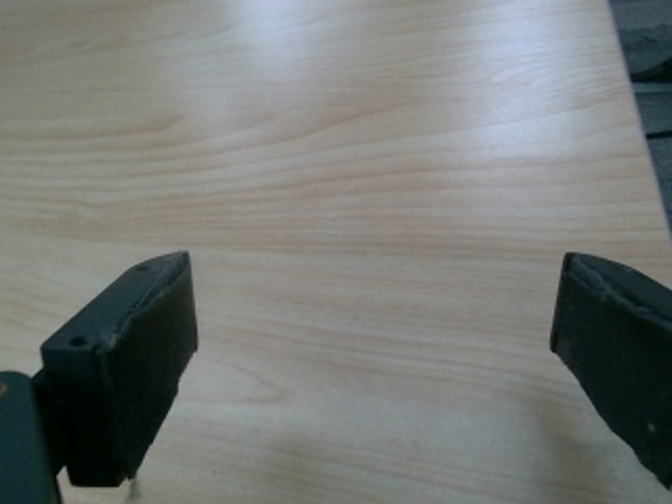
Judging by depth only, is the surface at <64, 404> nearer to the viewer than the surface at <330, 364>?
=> Yes.
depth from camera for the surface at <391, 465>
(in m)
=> The surface at <391, 465> sits about 0.109 metres away.
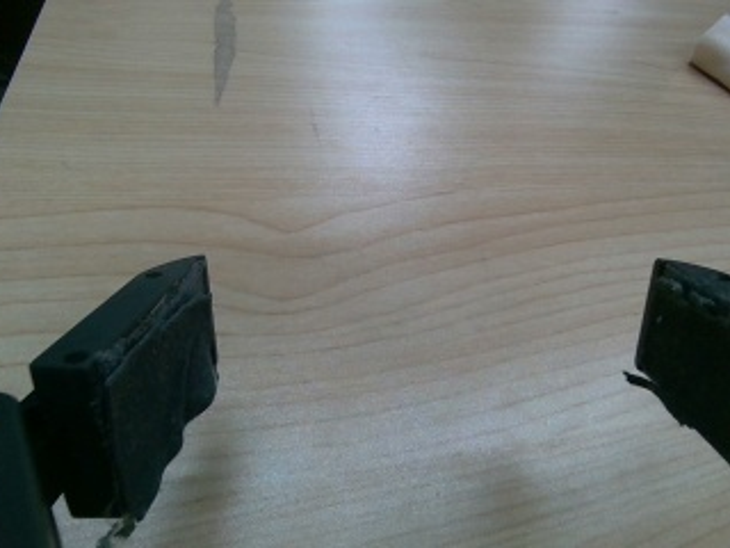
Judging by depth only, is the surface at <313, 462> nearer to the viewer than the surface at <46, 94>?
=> Yes.
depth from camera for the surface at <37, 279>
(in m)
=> The surface at <37, 279> sits about 0.128 metres away.
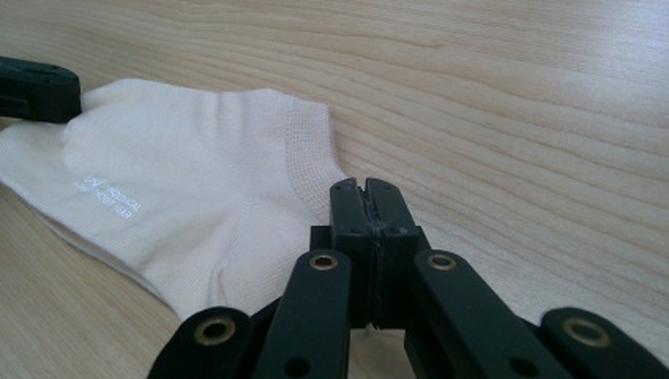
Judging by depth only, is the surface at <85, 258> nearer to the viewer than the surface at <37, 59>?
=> Yes.
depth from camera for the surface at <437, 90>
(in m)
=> The surface at <437, 90> sits about 0.146 metres away.
